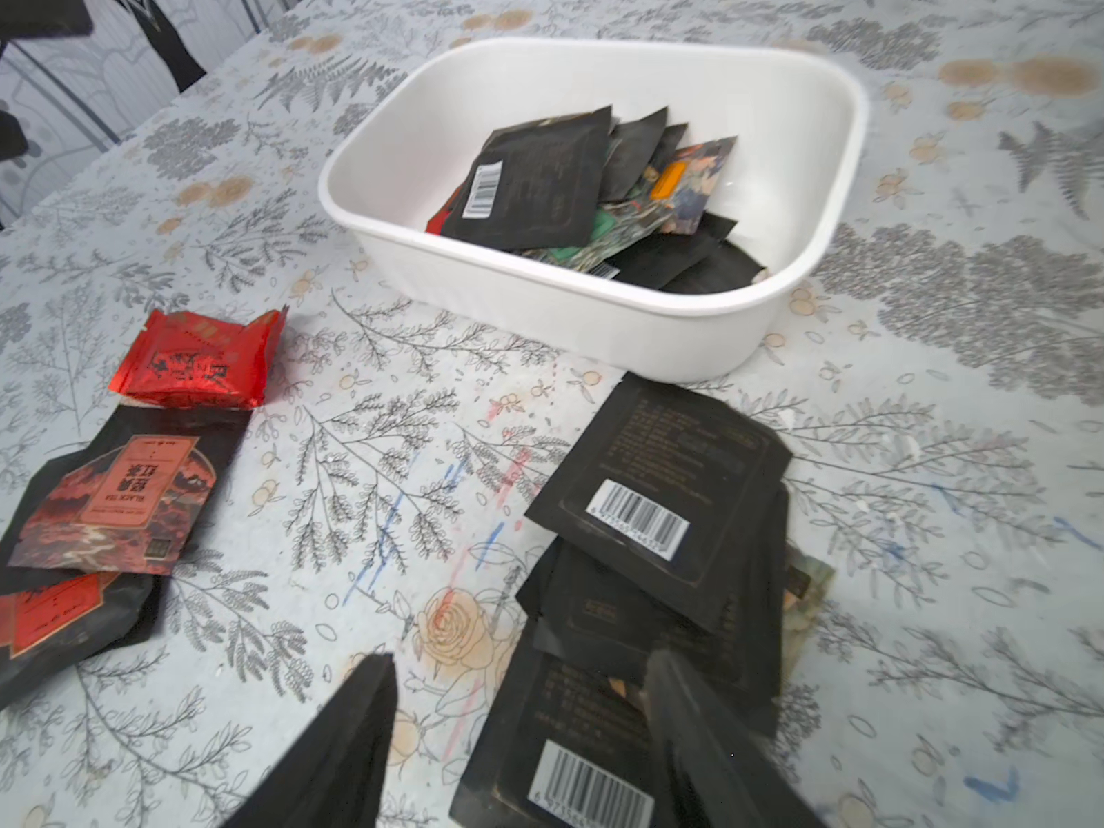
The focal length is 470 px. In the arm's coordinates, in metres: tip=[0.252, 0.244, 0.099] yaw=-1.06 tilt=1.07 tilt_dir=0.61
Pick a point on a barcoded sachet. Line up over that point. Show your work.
Barcoded sachet: at (568, 760)
Spot straight below the gripper: (565, 709)
Gap right in the picture ~ 0.001 m
Gap up in the picture ~ -0.013 m
Picture right, in the arm's axes = (cos(yaw), sin(yaw)) = (cos(-1.06), sin(-1.06)) = (0.489, -0.872)
Picture up, in the arm's axes = (-sin(yaw), cos(yaw)) = (0.872, 0.489)
Move = gap right * picture right + gap up * picture up = 0.001 * (0.489, -0.872) + (-0.013) * (0.872, 0.489) = (-0.011, -0.007) m
Goal = tip + move = (0.252, 0.244) + (-0.011, -0.007) = (0.241, 0.237) m
Length of the move = sqrt((-0.011)**2 + (-0.007)**2) = 0.013 m
Already lined up (within 0.02 m)? 0.013 < 0.02, so yes
